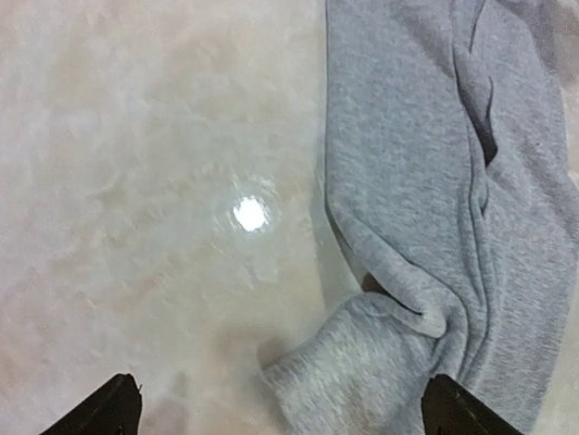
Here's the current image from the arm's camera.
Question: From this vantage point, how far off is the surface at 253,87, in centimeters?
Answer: The surface at 253,87 sits about 21.4 centimeters away.

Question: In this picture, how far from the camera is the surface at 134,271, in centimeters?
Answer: Maybe 18.9 centimeters.

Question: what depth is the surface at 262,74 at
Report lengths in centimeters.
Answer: Somewhere near 21.7 centimeters.

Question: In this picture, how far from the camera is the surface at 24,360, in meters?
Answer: Approximately 0.171 meters.

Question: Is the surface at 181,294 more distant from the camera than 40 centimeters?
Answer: nope

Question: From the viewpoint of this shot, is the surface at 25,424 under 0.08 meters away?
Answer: nope

